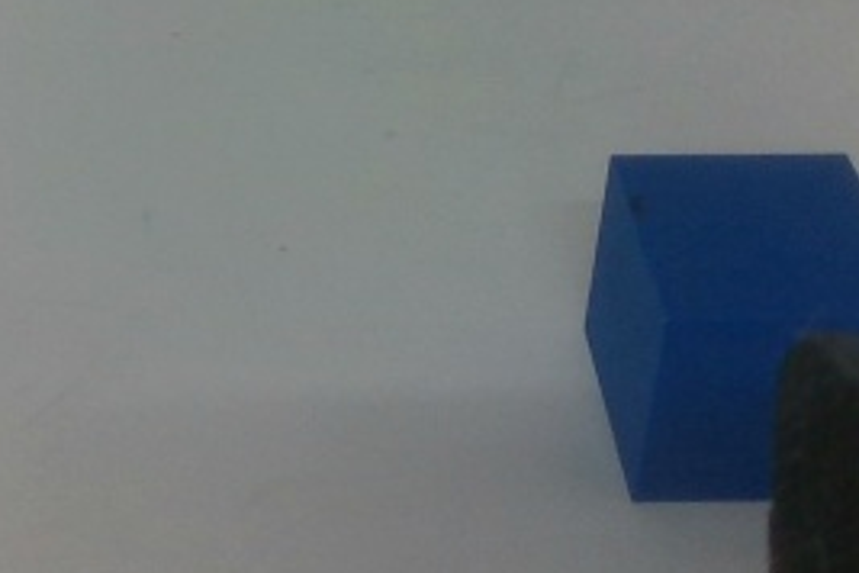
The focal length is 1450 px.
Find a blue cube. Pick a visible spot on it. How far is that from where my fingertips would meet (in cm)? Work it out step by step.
Where the fingertips would meet: pixel (343, 464), depth ≈ 11.9 cm
Blue cube: pixel (754, 323), depth ≈ 26.6 cm
Ahead = object depth - fingertip depth = 26.6 - 11.9 = 14.7 cm
Right of the fingertips ≈ 8.0 cm
Down from the fingertips ≈ 1.2 cm
Total distance = sqrt(ahead^2 + right^2 + down^2) = sqrt(14.7^2 + 8.0^2 + 1.2^2) = 16.8 cm
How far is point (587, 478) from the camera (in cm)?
29.8
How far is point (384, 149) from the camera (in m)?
0.395
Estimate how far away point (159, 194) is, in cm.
37.8
